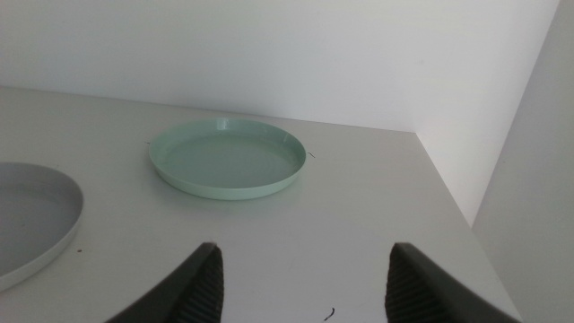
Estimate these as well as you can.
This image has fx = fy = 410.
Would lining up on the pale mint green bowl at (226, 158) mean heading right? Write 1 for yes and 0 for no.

0

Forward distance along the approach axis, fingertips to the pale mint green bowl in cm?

36.9 cm forward.

